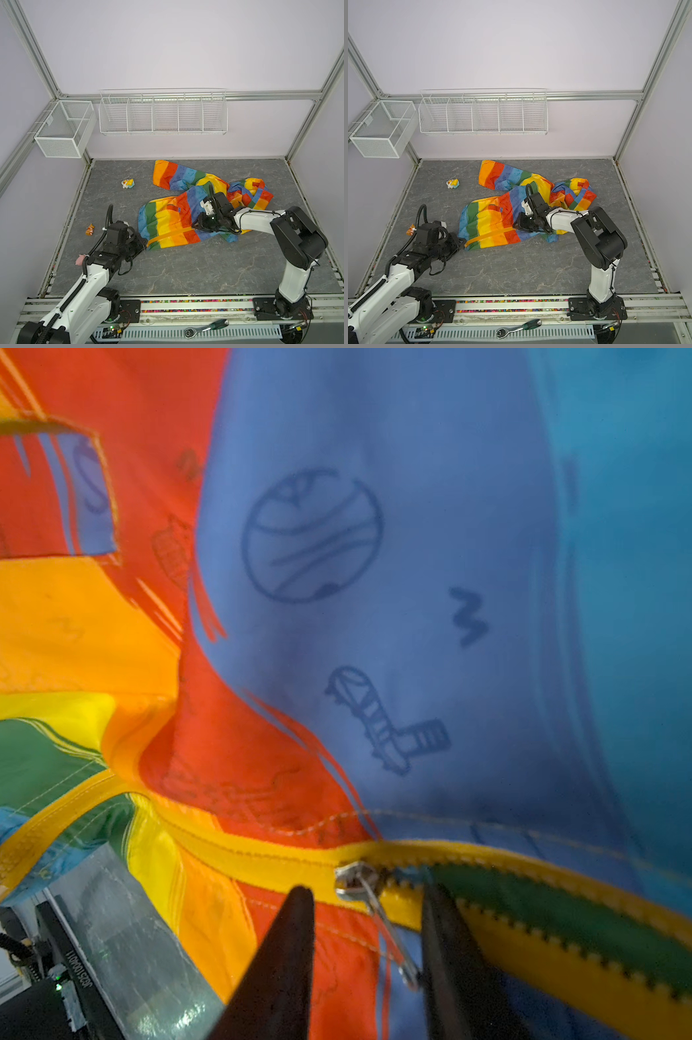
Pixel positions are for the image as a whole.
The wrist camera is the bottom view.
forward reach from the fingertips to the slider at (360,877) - 6 millimetres
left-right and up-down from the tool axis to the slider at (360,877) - right by 1 millimetre and up by 2 millimetres
